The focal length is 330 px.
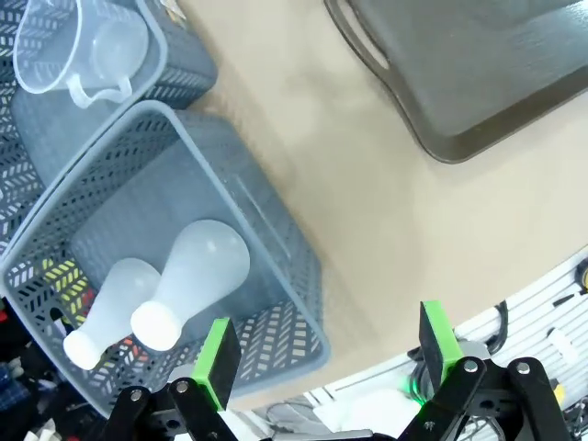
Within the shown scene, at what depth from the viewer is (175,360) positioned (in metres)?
0.379

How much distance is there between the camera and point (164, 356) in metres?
0.407

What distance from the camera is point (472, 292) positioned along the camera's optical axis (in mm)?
336

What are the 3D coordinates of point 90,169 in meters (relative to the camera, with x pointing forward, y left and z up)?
(0.217, 0.155, 0.043)

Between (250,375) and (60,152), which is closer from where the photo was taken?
(250,375)

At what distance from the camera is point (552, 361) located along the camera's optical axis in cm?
50.4

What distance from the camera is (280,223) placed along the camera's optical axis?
285mm

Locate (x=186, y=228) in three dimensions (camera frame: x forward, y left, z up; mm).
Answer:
(338, 114, -3)

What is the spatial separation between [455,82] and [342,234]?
0.188 metres

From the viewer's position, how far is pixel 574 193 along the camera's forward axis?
0.925ft

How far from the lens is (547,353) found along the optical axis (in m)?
0.499

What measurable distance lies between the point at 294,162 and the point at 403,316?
8.23 inches

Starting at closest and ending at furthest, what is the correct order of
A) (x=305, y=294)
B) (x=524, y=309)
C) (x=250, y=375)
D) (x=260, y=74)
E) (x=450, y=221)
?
(x=305, y=294) → (x=250, y=375) → (x=260, y=74) → (x=450, y=221) → (x=524, y=309)

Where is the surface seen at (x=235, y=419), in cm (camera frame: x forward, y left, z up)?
(152.8, 31.5, -101.4)

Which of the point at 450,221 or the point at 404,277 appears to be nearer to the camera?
the point at 450,221

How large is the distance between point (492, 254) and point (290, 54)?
293 mm

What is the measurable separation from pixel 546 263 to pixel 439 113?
0.221m

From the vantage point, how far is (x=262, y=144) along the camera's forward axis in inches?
12.37

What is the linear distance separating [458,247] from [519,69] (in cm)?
19.7

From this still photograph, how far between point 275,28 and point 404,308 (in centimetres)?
32.1

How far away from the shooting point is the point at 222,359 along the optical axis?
4.95 inches

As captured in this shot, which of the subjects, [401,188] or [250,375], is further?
[401,188]

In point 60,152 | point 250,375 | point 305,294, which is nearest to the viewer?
point 305,294
